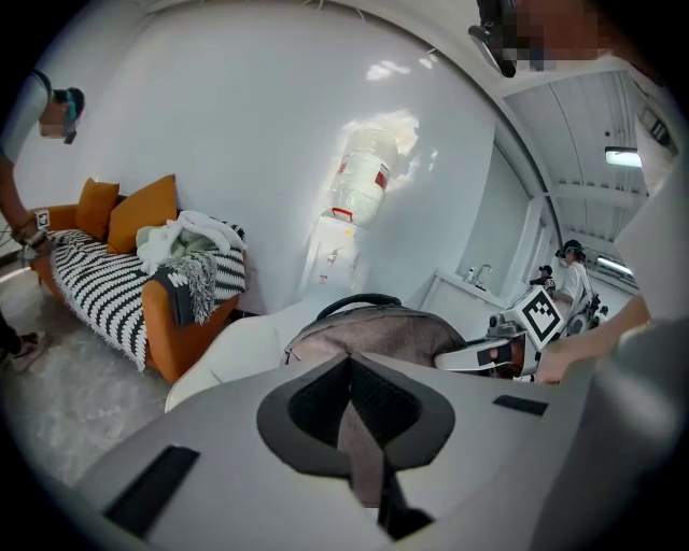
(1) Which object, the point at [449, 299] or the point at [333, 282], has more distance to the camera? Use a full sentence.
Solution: Of the point at [449, 299] and the point at [333, 282], the more remote from the camera is the point at [449, 299].
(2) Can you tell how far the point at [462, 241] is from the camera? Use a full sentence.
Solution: The distance between the lens and the point at [462, 241] is 1.227 m.
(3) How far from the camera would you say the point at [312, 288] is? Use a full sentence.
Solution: Along the camera's viewing axis, the point at [312, 288] is 0.741 m out.
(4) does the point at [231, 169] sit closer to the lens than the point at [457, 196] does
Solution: Yep.
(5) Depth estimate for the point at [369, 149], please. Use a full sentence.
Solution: The distance between the lens and the point at [369, 149] is 0.616 m.
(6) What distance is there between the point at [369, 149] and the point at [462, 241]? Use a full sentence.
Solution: The point at [462, 241] lies at a distance from the point at [369, 149] of about 1.134 m.
